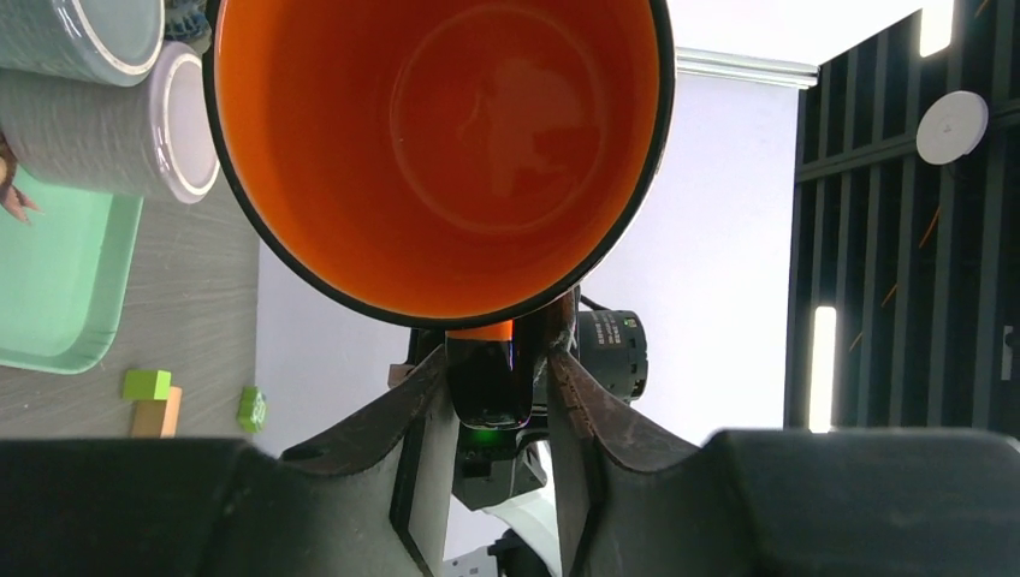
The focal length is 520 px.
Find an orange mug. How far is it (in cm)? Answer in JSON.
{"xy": [440, 126], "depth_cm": 14.6}
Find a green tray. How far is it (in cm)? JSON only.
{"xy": [65, 255], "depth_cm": 34.9}
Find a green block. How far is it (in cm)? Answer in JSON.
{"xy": [147, 384], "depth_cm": 43.4}
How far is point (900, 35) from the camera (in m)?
2.058
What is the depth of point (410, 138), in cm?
14.7
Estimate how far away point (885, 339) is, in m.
2.107
